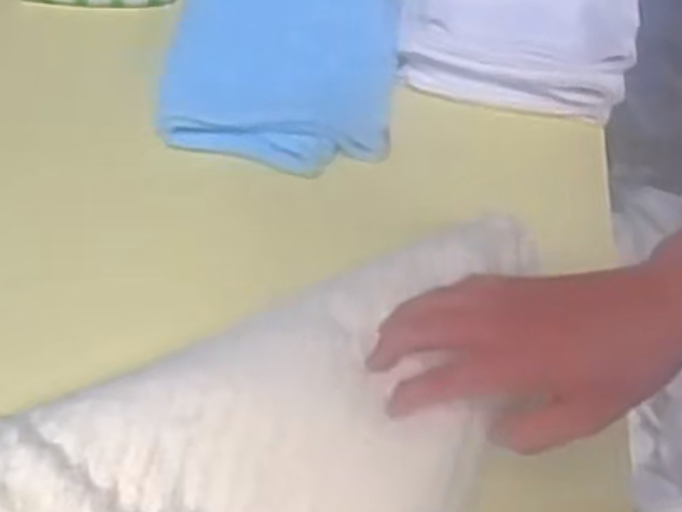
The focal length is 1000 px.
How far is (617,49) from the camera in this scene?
0.76 m

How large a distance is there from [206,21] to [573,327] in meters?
0.36

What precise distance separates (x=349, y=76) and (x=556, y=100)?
16.6 centimetres

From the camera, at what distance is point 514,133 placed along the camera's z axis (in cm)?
81.8

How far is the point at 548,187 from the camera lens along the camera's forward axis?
83.7 centimetres

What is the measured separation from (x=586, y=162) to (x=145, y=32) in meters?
0.37

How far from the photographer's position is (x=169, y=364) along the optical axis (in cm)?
58.9

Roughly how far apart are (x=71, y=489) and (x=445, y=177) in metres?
0.42

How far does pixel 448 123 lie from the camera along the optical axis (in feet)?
2.66

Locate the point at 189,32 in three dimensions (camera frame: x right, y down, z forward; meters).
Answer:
(-0.115, -0.170, 0.741)

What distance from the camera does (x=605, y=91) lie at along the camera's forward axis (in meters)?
0.78

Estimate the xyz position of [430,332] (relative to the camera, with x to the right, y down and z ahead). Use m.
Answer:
(0.047, 0.041, 0.580)

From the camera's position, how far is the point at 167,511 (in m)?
0.54

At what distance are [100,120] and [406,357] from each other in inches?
13.27

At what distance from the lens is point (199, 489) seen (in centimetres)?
54.4

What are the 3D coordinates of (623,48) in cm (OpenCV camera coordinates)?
(20.5, -15.5, 76.3)

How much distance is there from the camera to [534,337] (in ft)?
1.85

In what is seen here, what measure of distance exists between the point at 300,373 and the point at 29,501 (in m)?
0.17
